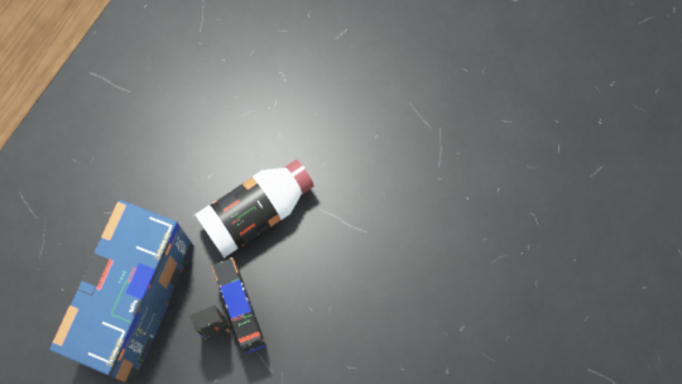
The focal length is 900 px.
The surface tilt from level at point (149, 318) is 90°.
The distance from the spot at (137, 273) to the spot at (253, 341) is 115 mm.
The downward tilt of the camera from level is 72°.
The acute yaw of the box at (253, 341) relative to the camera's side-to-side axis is 69°.
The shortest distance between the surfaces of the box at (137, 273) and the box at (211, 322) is 37 mm.
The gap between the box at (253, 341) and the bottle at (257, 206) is 9 mm.
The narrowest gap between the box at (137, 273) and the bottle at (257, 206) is 17 mm.
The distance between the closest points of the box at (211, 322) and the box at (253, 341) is 7 mm.
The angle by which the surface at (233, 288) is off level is 0°.
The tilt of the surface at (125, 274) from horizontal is 0°.
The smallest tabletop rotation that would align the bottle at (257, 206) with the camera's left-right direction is 35°.
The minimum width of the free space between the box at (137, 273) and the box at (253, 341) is 33 mm.
